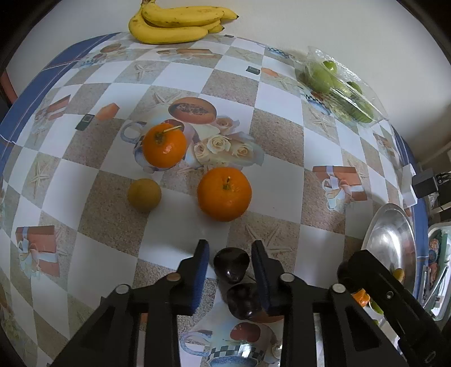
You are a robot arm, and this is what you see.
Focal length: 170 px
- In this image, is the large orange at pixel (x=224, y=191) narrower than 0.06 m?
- Yep.
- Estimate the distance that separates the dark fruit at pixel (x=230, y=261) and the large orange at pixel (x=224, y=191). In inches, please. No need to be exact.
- Around 2 in, point to point.
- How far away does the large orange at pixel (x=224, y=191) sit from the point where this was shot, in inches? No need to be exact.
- Looks like 4 in.
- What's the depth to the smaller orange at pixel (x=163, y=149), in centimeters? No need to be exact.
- About 12 cm from the camera.
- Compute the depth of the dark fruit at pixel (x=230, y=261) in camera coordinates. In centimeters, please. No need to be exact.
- Maybe 11 cm.
